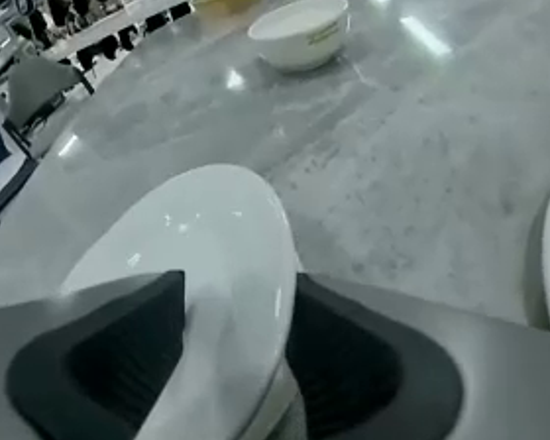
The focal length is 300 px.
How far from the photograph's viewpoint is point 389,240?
14.6 cm

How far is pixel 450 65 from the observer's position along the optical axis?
0.20 meters

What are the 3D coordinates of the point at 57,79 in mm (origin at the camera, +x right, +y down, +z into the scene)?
(-1207, -714, 1237)

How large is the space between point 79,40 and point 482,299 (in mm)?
1982

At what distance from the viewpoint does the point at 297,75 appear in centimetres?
26.2

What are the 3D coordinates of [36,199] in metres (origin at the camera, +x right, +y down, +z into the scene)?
(-0.269, -0.007, 0.277)

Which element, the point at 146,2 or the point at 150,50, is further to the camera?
the point at 146,2

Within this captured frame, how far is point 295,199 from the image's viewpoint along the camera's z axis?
0.18 m

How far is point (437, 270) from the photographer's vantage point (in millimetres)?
131

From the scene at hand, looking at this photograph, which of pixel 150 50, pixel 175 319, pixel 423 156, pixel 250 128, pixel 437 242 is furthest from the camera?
pixel 150 50

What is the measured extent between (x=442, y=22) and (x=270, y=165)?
0.24 metres

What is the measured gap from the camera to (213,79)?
0.32 metres

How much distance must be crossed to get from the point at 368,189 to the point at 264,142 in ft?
0.29

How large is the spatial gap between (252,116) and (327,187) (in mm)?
109

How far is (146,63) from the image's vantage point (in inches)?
18.19

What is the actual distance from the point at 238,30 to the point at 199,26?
0.569 ft

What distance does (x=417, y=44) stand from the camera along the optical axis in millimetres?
232

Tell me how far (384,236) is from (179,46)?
506 millimetres

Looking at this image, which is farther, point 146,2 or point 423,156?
point 146,2

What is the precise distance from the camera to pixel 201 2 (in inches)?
20.06

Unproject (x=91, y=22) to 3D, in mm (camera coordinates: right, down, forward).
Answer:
(-1323, -1353, 1535)

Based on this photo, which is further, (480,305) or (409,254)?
(409,254)

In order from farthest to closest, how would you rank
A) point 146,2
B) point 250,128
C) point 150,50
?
point 146,2
point 150,50
point 250,128
